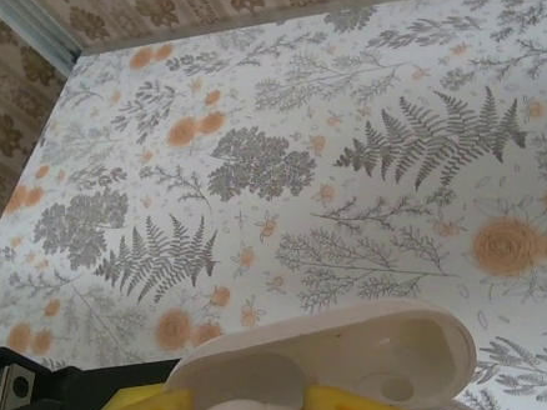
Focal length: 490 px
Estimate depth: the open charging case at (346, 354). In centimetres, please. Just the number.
9.0

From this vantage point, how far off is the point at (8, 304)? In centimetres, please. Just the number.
56.9

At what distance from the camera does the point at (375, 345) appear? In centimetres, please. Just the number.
8.9

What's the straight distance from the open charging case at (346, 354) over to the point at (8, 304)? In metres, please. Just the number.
0.594

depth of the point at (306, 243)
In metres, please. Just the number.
0.437

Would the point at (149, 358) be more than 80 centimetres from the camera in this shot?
Nope.

